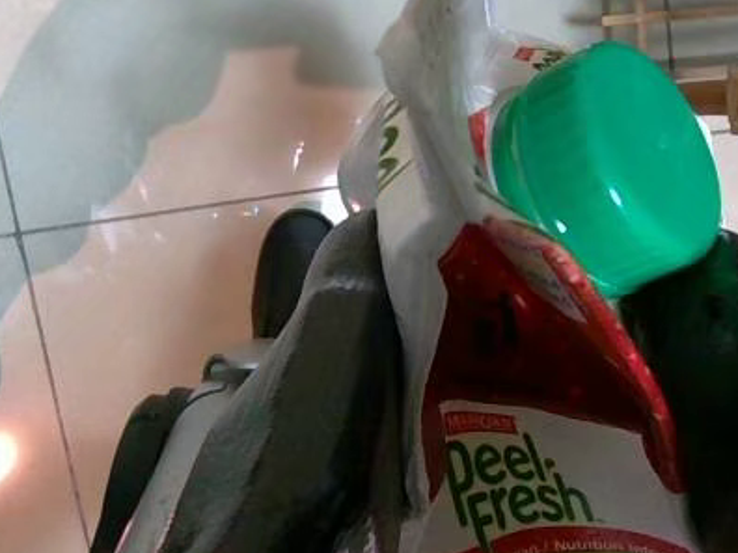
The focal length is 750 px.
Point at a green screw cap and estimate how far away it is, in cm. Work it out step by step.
Pixel: (602, 164)
Edge pixels: (530, 82), (703, 254)
Size in pixels = √((703 − 530)² + (254 − 82)²) = 244 px
Actual size ≈ 2.4 cm
Depth = focal length × actual size / size in pixels = 750 × 2.4 / 244 = 7.4 cm
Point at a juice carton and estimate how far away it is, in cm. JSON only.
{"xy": [513, 503], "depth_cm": 8.8}
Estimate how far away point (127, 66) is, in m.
0.598
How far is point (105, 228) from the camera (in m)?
0.614
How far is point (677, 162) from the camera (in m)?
0.076
